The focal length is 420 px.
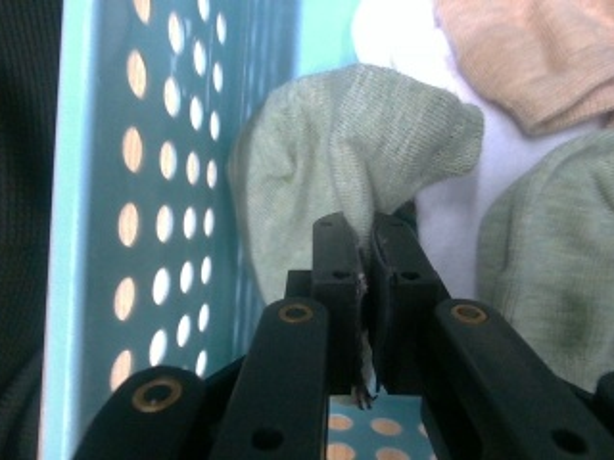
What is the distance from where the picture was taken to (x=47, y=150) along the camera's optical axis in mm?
180

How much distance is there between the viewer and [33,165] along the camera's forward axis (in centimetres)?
17.5

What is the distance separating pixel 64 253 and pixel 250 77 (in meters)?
0.098

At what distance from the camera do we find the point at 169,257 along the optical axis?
10.4 centimetres

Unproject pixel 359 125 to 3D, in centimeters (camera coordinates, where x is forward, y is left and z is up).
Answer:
(9.9, -1.3, 2.5)

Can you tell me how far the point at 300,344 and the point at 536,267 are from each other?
6.8 cm

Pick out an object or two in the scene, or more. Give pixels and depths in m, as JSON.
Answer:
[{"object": "green sock", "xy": [342, 154], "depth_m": 0.101}]

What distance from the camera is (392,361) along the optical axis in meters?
0.080

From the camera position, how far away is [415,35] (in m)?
0.128

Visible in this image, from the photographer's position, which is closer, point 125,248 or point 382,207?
point 125,248

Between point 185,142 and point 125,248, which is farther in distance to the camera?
point 185,142

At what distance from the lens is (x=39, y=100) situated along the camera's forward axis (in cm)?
17.9

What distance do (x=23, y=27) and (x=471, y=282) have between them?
0.636 feet

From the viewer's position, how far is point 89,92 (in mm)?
71

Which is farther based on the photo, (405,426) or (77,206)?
(405,426)

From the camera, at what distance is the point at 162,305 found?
0.334 ft

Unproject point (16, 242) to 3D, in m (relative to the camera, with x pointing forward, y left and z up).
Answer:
(0.174, 0.120, -0.005)

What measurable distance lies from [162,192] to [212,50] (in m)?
0.050
